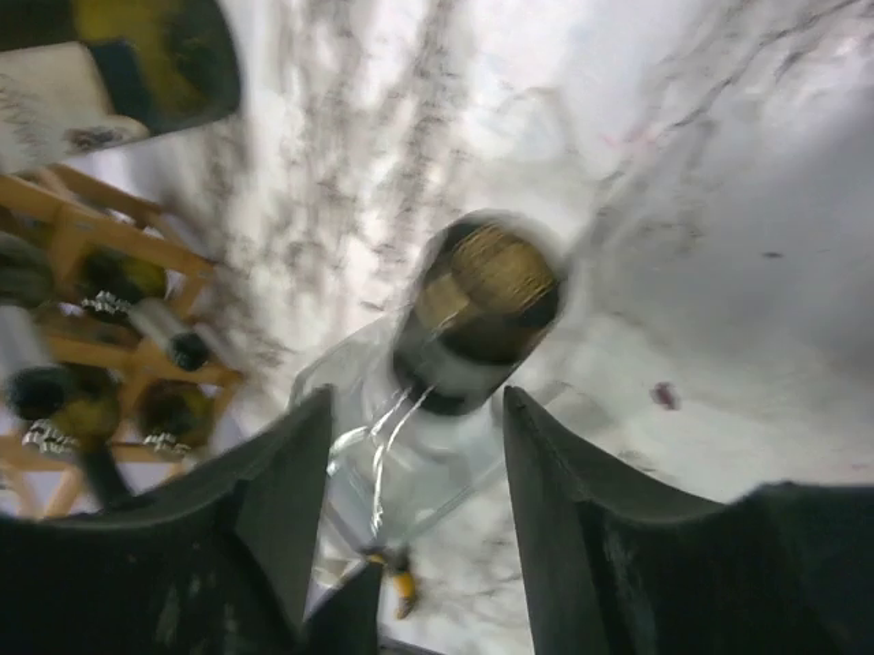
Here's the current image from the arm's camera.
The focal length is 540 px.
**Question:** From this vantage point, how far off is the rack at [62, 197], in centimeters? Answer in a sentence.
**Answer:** Seen from the camera, the rack lies at a depth of 37.4 cm.

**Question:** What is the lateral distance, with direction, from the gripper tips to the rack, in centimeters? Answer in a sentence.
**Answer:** The lateral shift required before the jaws line up with the rack is 26.1 cm to the left.

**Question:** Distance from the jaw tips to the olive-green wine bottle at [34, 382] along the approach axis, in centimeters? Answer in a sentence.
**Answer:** Along the gripper's pointing direction, the olive-green wine bottle at [34, 382] lies ahead of the fingertips by 6.9 cm.

